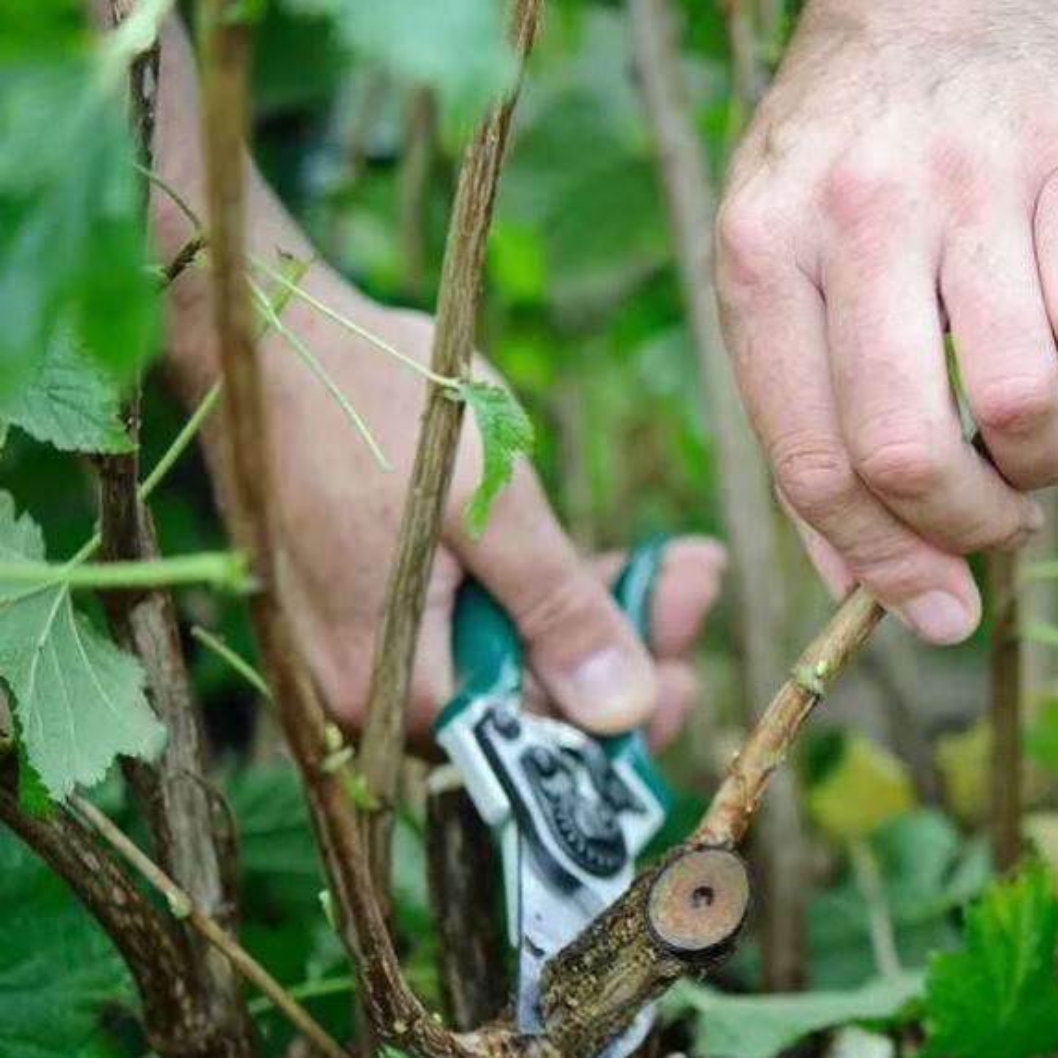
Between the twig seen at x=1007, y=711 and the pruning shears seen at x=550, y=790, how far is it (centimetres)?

22.6 centimeters.

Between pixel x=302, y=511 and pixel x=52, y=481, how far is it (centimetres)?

26.1 centimeters.

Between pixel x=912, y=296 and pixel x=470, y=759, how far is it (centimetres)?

17.4 centimeters.

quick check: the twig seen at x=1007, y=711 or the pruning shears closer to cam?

The pruning shears.

